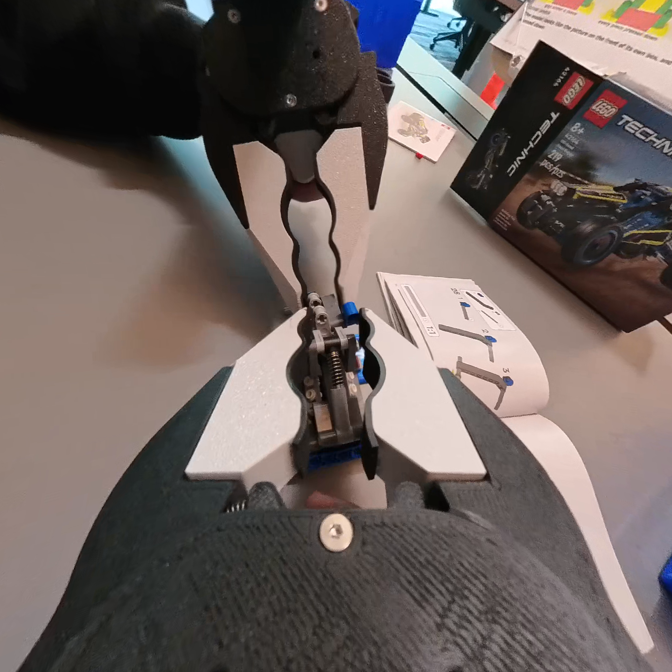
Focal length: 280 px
measured distance the toy box located at (582, 189) to the spot at pixel (429, 117)	301 mm
the spot at pixel (161, 124) distance from viewpoint	236 mm
the toy box located at (582, 189) observed depth	268 mm
the open instruction booklet located at (469, 345) z distance from camera	208 mm
the spot at pixel (37, 23) distance to camera	189 mm
farther of the spot at pixel (293, 487) and the spot at pixel (429, 117)	the spot at pixel (429, 117)
nearest to cam (the spot at pixel (571, 598)|the spot at pixel (323, 325))	the spot at pixel (571, 598)
Euclidean distance the spot at pixel (161, 124) to the open instruction booklet located at (469, 345)	307 mm
